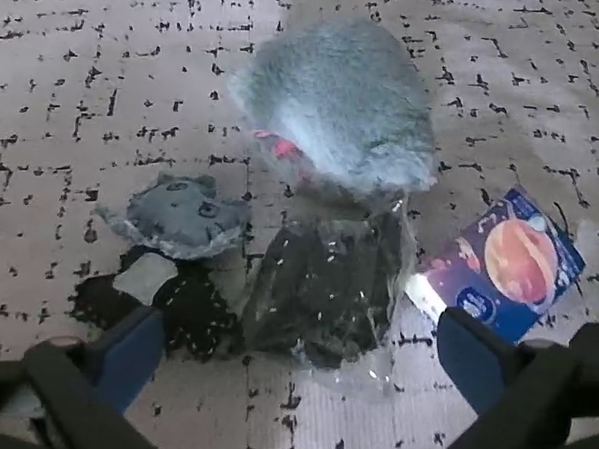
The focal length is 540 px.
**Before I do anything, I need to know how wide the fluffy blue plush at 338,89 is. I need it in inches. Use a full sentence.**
The fluffy blue plush at 338,89 measures 3.1 inches across.

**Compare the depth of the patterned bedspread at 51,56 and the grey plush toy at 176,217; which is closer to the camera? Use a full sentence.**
Of the two, the patterned bedspread at 51,56 and the grey plush toy at 176,217, the one nearest the camera is the grey plush toy.

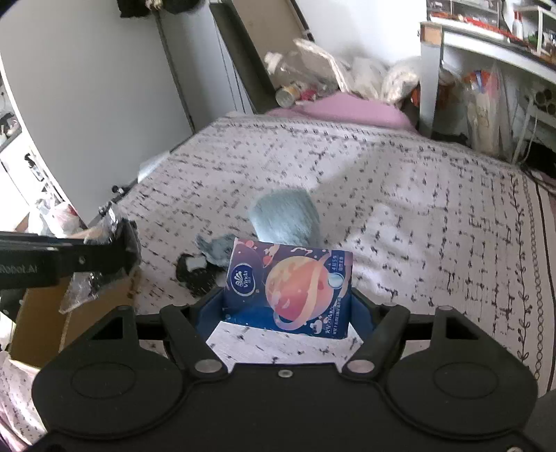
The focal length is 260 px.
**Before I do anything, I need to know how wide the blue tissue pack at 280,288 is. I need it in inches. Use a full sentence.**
The blue tissue pack at 280,288 measures 1.8 inches across.

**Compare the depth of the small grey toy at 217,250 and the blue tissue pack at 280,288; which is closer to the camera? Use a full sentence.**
Of the two, the small grey toy at 217,250 and the blue tissue pack at 280,288, the one nearest the camera is the blue tissue pack.

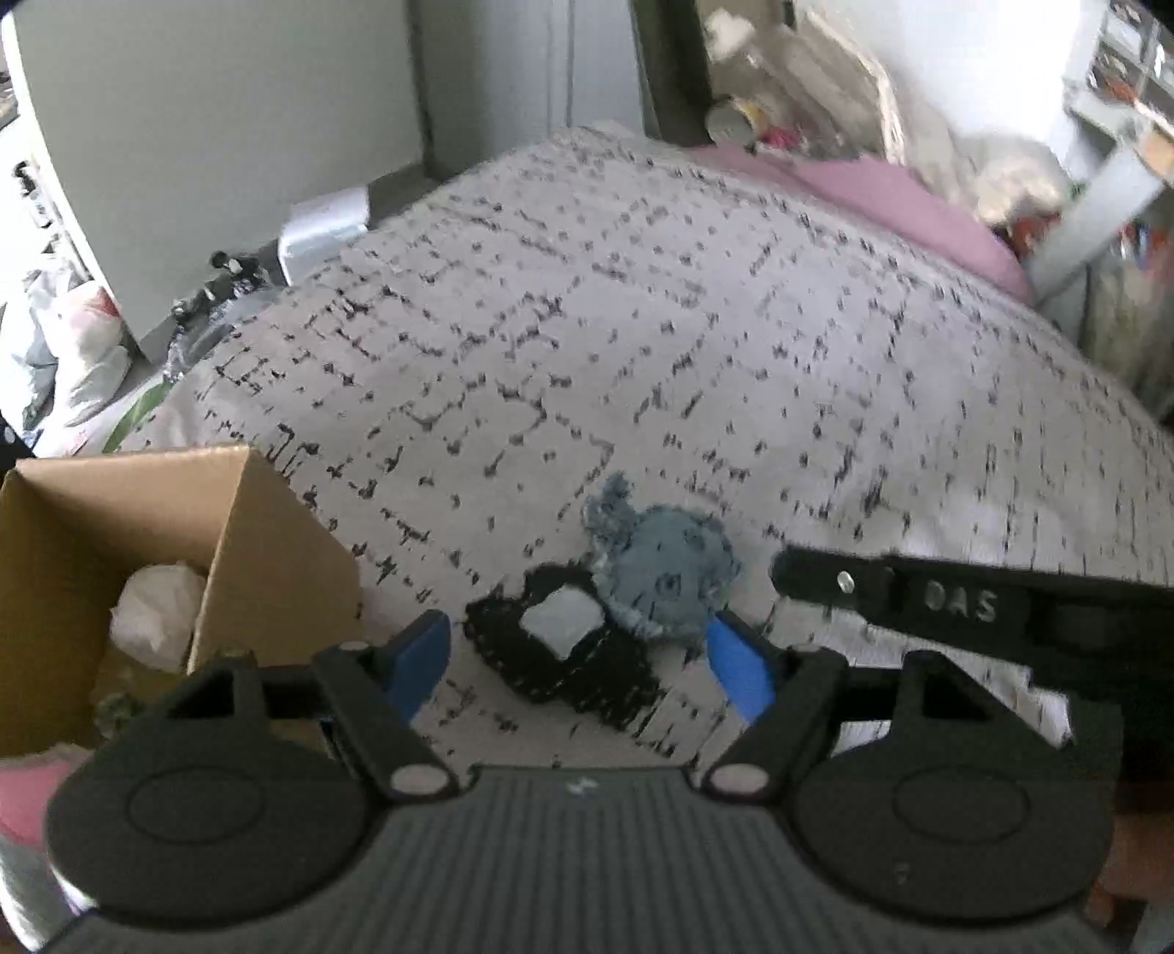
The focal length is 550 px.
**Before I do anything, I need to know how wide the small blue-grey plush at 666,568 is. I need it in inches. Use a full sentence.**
The small blue-grey plush at 666,568 measures 2.2 inches across.

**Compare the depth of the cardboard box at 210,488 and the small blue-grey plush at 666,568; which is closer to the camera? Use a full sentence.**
Of the two, the cardboard box at 210,488 and the small blue-grey plush at 666,568, the one nearest the camera is the cardboard box.

